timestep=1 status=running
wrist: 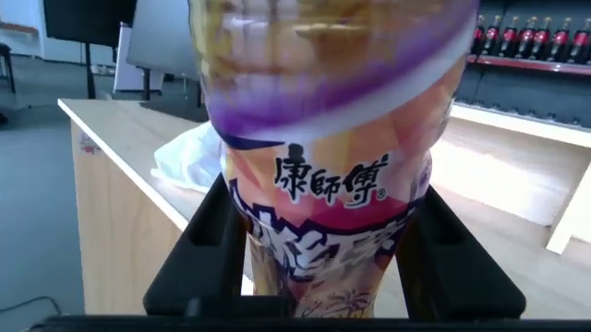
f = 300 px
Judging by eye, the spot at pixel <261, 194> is 7.5 cm from the camera.
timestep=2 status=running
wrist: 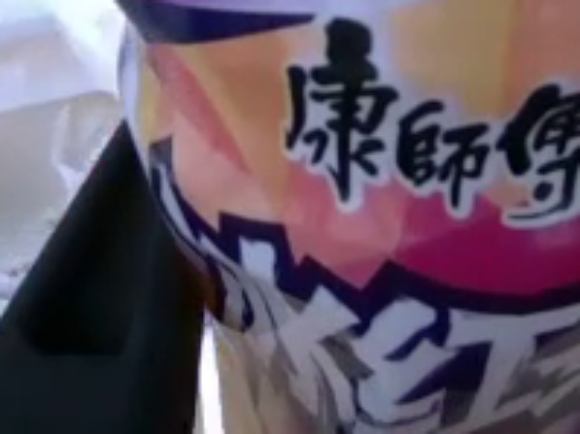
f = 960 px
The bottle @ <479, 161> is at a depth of 7.0 cm.
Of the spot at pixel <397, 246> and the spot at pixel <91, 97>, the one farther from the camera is the spot at pixel <91, 97>.
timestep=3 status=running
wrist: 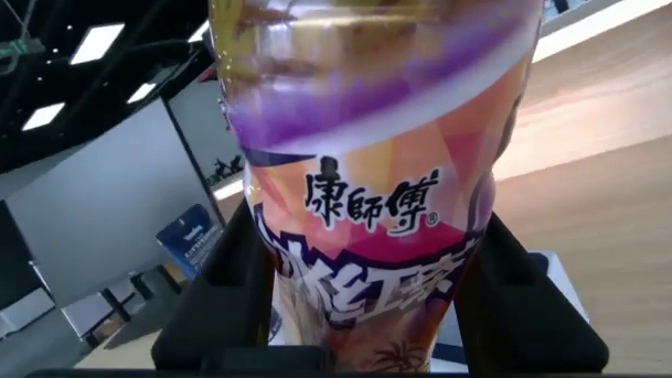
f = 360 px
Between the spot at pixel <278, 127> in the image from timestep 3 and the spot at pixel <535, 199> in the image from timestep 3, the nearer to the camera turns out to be the spot at pixel <278, 127> in the image from timestep 3.
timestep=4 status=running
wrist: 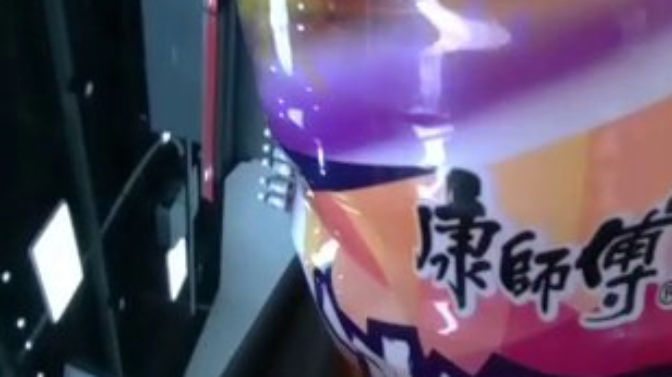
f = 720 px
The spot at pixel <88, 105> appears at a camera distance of 419.3 cm.
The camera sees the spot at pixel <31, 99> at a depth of 384.5 cm.
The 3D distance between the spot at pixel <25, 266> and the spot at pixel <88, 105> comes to 91.7 cm.
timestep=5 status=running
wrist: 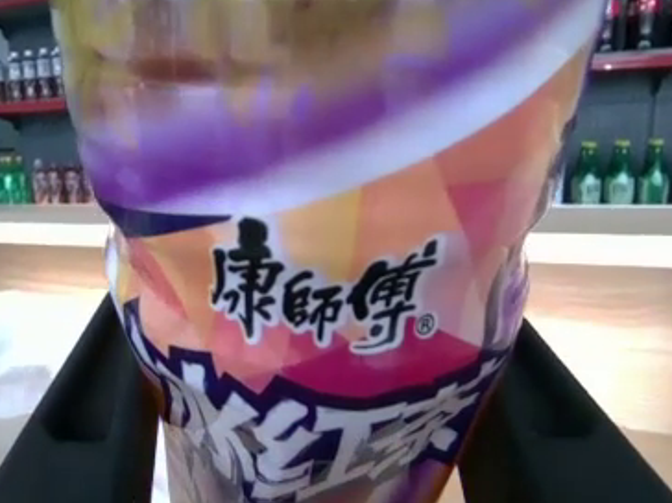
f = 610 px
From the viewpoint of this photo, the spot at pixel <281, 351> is 7.0 cm away.
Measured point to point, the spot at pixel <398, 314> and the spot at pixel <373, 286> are 0.5 cm apart.
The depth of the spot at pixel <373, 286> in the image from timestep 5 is 6.7 cm.
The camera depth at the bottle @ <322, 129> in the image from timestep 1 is 6.2 cm.
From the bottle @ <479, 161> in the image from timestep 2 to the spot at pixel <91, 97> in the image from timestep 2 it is 45.3 cm.
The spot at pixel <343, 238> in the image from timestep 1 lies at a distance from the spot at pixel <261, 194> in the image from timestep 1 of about 2.4 cm.
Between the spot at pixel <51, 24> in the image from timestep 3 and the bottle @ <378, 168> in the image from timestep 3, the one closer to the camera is the bottle @ <378, 168> in the image from timestep 3.
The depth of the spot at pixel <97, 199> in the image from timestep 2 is 10.1 cm.
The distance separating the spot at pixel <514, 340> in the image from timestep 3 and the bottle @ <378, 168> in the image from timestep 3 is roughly 4.3 cm.
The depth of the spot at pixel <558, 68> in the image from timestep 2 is 6.5 cm.
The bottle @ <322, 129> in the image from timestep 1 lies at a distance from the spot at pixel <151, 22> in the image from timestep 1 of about 117.2 cm.
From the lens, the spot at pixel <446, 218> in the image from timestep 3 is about 7.5 cm away.
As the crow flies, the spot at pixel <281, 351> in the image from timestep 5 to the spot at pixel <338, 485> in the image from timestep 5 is 2.6 cm.
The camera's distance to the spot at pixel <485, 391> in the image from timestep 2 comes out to 8.5 cm.
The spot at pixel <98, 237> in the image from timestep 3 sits 78.9 cm from the camera.
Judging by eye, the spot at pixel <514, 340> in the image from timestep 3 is 7.0 cm from the camera.
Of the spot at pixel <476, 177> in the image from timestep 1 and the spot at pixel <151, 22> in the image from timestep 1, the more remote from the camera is the spot at pixel <151, 22> in the image from timestep 1.
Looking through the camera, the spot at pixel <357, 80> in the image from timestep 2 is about 6.7 cm away.
